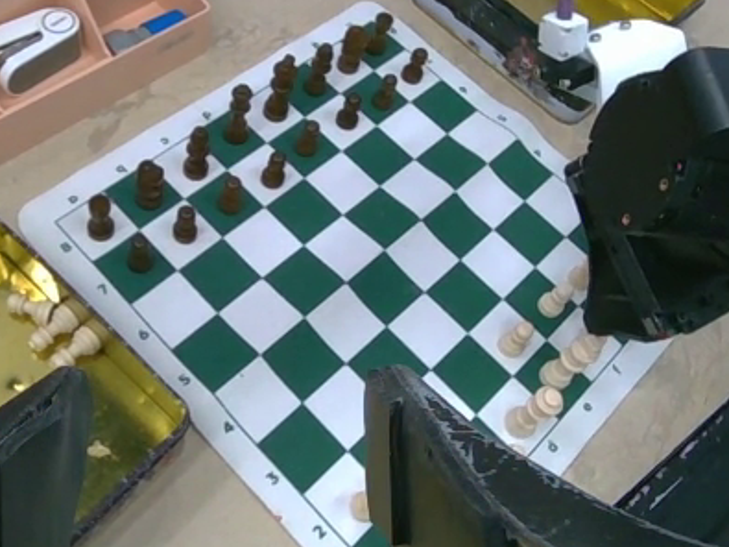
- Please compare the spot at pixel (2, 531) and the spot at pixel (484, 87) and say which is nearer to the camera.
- the spot at pixel (2, 531)
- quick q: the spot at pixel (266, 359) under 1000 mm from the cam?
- yep
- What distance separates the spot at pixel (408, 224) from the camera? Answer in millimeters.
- 531 mm
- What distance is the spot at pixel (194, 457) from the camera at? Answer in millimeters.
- 426 mm
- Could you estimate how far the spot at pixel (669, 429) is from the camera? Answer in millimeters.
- 508 mm
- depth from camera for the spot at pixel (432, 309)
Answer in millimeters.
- 506 mm
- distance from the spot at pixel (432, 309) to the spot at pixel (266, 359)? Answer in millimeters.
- 112 mm
